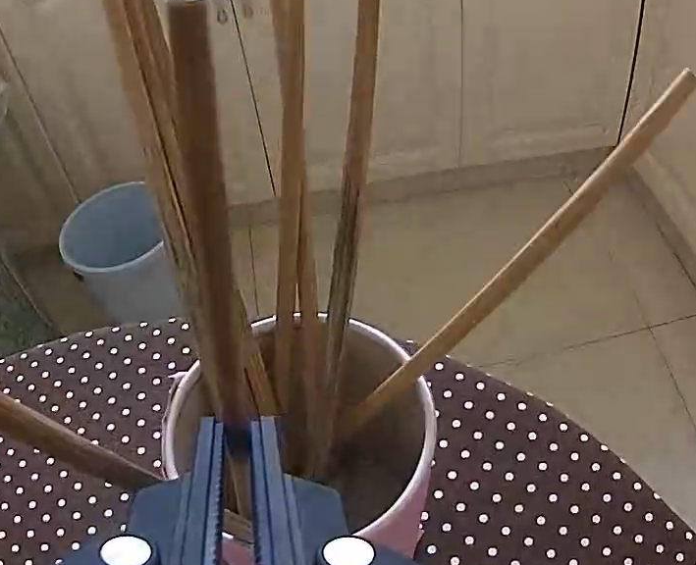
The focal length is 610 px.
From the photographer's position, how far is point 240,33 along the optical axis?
101.2 cm

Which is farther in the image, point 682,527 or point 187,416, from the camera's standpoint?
point 682,527

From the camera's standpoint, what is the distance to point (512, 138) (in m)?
1.318

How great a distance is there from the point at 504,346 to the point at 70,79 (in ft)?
3.156

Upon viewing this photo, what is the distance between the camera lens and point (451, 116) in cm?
124.1

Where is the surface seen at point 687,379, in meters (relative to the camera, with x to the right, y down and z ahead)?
(0.675, 0.183, 1.041)

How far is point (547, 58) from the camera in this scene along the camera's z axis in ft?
3.828

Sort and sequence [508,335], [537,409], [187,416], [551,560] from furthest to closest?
[508,335]
[537,409]
[551,560]
[187,416]

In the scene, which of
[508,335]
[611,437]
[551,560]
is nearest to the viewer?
[551,560]

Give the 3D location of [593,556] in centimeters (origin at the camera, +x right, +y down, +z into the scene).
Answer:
(11.3, 11.8, 23.2)

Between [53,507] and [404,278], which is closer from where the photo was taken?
[53,507]

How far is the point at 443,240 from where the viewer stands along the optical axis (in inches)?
51.27

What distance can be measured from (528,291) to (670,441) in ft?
1.390

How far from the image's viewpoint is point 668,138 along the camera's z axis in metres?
1.161

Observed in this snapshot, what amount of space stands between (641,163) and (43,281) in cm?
143.2

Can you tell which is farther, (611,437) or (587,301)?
(587,301)

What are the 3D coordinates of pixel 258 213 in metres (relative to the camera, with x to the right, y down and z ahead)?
(-0.200, -0.157, 1.347)

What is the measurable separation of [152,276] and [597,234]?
0.959 m

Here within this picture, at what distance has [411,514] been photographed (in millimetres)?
165

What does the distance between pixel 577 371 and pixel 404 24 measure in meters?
0.719

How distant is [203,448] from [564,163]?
1443 mm

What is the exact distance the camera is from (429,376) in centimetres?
29.9

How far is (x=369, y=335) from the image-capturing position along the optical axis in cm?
18.6
